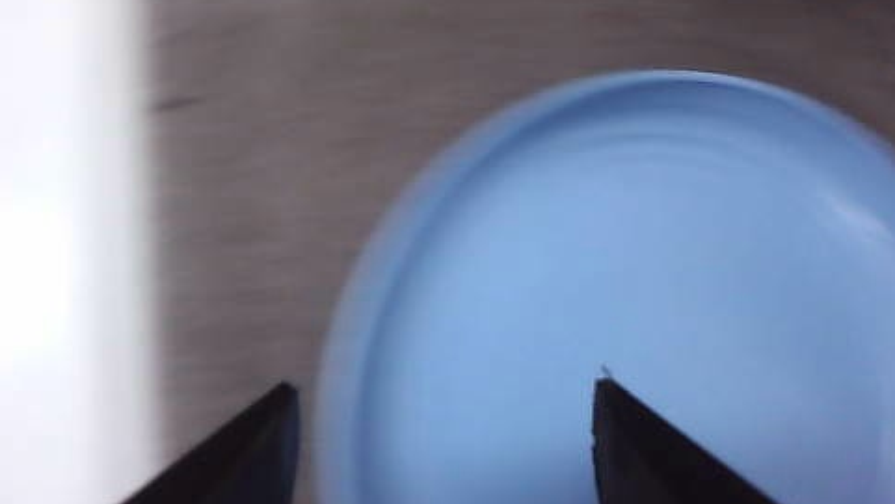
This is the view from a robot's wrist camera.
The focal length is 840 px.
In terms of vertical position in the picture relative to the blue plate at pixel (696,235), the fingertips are further down.
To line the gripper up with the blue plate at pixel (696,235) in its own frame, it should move 3.0 inches to the right and 1.1 inches down.
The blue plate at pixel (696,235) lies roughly 6.1 inches from the fingertips.
